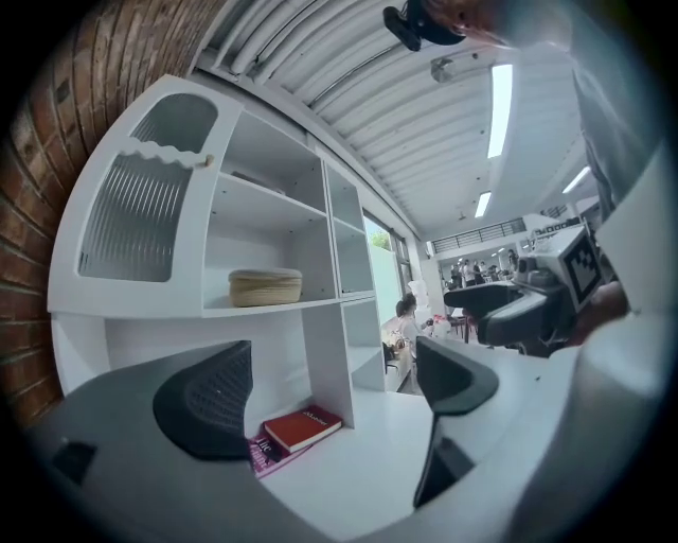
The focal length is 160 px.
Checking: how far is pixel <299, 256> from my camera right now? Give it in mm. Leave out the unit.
668
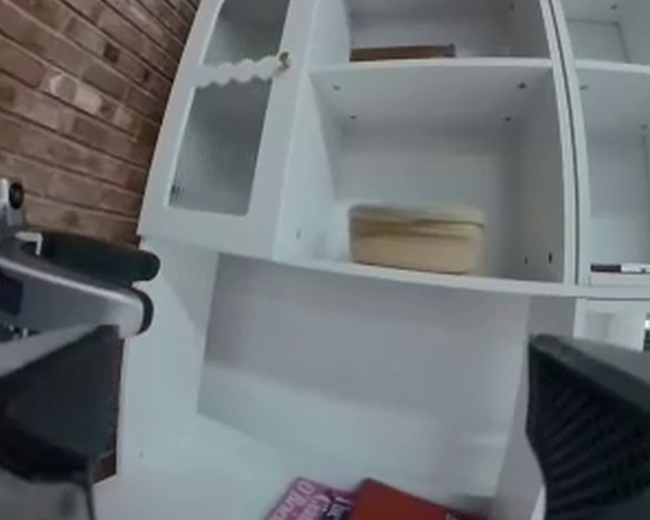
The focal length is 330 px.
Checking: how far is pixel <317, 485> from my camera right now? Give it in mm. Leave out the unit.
681
